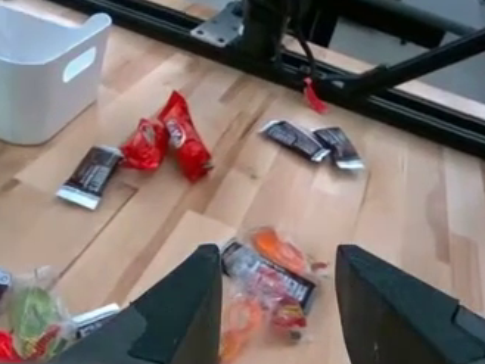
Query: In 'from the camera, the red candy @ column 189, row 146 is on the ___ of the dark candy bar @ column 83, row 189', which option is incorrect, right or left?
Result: left
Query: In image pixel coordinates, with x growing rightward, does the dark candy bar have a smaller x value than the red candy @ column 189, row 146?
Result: yes
